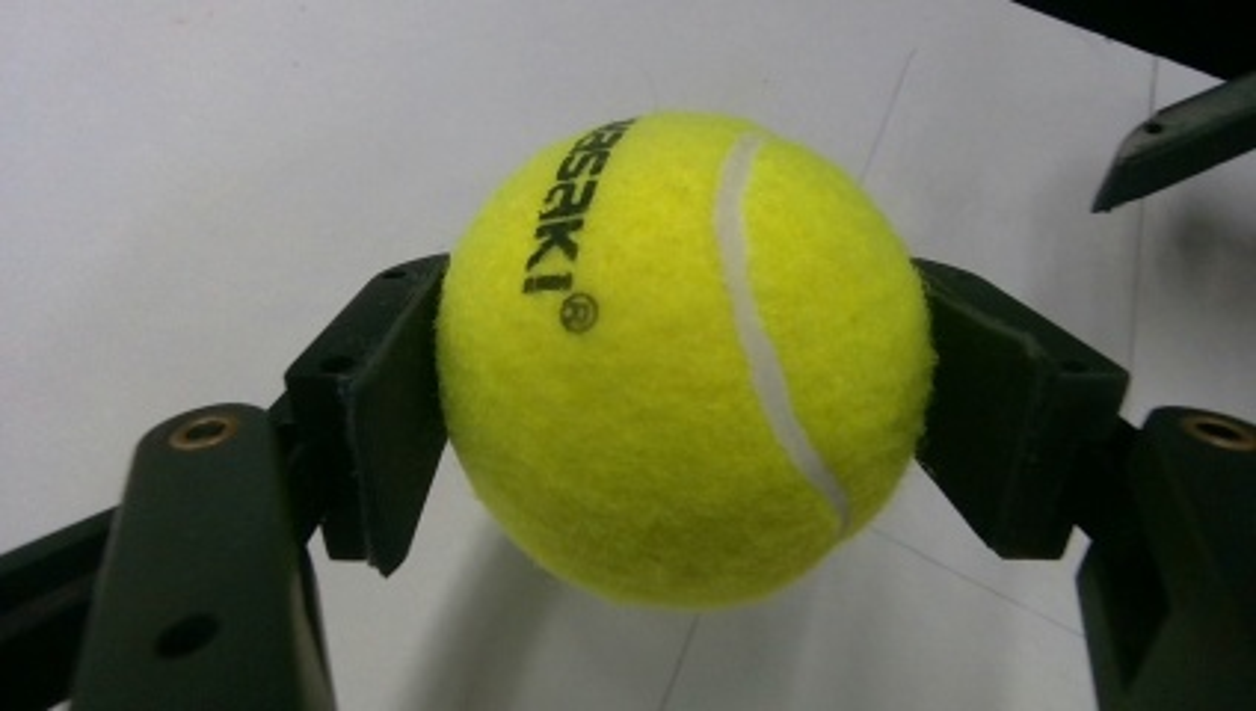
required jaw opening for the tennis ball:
7 cm
